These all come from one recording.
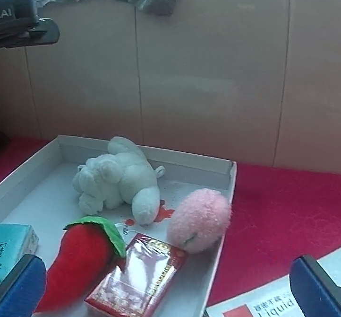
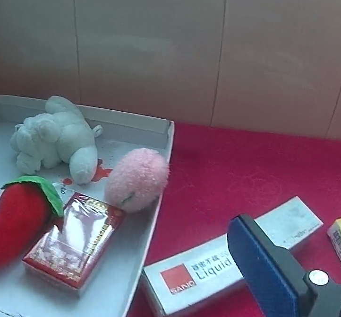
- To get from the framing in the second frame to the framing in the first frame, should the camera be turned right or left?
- left
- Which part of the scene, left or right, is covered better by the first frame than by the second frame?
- left
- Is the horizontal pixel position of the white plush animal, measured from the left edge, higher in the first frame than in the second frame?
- yes
